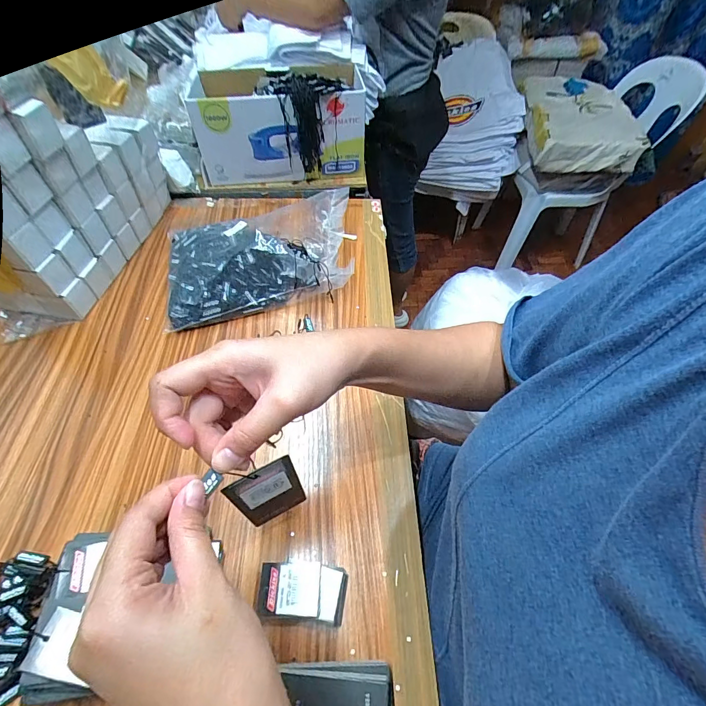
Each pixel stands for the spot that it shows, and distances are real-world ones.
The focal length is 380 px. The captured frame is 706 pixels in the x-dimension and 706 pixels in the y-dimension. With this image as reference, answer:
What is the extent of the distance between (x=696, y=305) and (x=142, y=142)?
0.651 metres

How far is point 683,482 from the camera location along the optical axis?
0.146 m

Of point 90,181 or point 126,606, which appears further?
point 90,181

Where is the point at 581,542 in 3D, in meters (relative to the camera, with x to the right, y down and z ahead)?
(0.112, 0.093, 0.185)

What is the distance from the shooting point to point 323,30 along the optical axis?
2.337 feet

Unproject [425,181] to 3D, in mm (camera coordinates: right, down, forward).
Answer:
(309, -733, 1613)

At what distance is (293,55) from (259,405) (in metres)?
0.801

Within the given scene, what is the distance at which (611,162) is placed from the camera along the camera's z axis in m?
1.359

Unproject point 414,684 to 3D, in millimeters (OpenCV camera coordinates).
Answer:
(49, 261, 296)

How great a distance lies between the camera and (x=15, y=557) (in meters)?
0.334

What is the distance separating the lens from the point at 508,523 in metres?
0.219

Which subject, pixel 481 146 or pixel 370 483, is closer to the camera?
pixel 370 483

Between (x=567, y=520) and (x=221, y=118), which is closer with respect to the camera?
(x=567, y=520)

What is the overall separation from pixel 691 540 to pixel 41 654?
0.394 m

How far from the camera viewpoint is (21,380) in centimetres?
44.7

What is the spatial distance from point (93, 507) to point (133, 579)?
0.899 ft

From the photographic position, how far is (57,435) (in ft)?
1.344

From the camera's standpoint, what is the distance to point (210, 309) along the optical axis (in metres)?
0.488

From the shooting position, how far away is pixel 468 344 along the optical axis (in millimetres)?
330

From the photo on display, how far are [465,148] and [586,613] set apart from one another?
69.35 inches

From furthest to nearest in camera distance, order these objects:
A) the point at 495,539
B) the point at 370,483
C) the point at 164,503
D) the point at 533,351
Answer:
the point at 370,483, the point at 533,351, the point at 495,539, the point at 164,503

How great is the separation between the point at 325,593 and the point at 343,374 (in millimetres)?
204

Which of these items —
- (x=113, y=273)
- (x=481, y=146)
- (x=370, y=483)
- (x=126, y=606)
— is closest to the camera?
(x=126, y=606)
